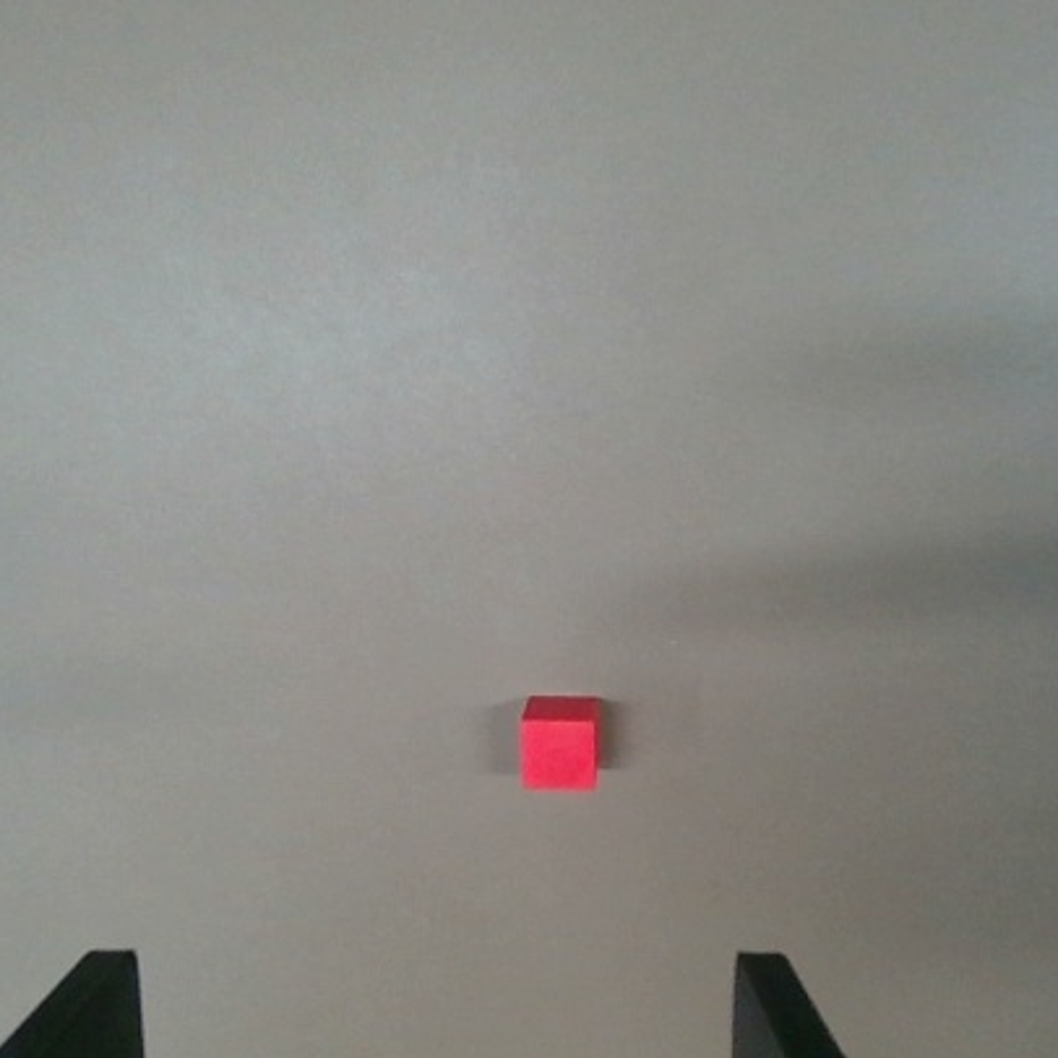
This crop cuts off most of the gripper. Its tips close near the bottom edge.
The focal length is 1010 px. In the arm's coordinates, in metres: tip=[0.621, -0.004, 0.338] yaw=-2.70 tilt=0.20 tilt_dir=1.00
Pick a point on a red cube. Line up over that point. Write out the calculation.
Red cube: at (561, 743)
Spot straight below the gripper: (598, 640)
Gap right in the picture: about -0.015 m
Gap up in the picture: about -0.046 m
Picture right, in the arm's axes = (cos(yaw), sin(yaw)) = (cos(-2.70), sin(-2.70)) = (-0.904, -0.427)
Picture up, in the arm's axes = (-sin(yaw), cos(yaw)) = (0.427, -0.904)
Move = gap right * picture right + gap up * picture up = -0.015 * (-0.904, -0.427) + (-0.046) * (0.427, -0.904) = (-0.006, 0.048) m
New position = tip + move = (0.621, -0.004) + (-0.006, 0.048) = (0.615, 0.044) m
Distance to move = sqrt((-0.006)^2 + 0.048^2) = 0.048 m
Lined up to begin with (within 0.02 m)? 0.048 >= 0.02, so no
